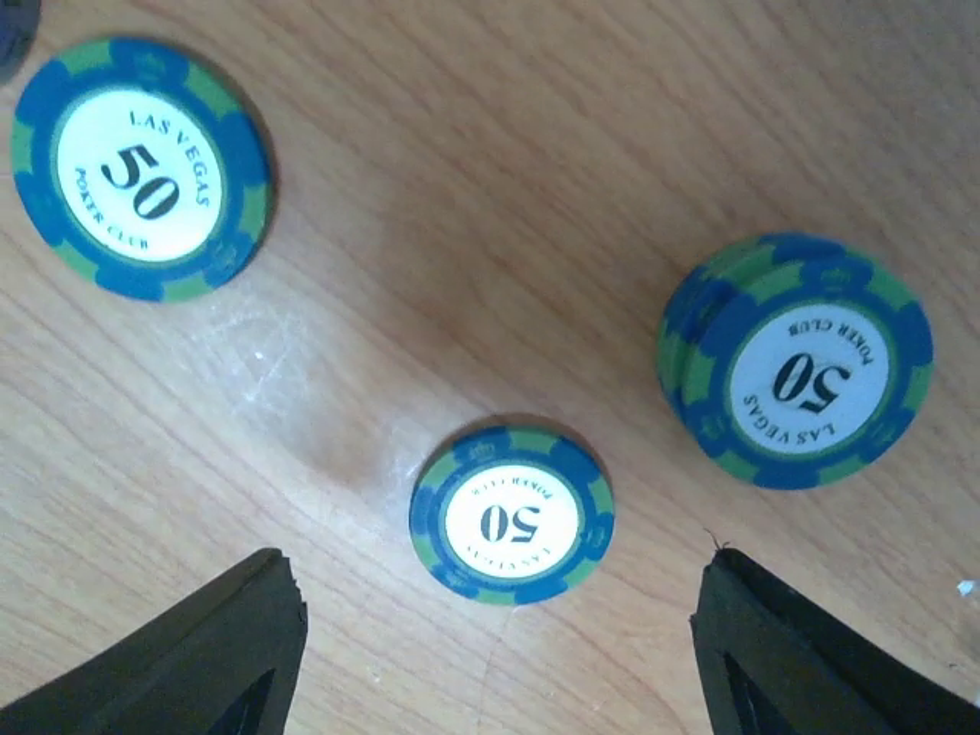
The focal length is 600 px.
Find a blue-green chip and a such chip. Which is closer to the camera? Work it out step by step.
Blue-green chip: at (512, 513), depth ≈ 11.5 cm
Such chip: at (141, 164), depth ≈ 9.2 cm
Compare the depths: 9.2 < 11.5
Answer: such chip
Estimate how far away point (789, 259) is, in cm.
9.2
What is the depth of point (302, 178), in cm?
9.7
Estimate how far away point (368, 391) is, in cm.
10.9
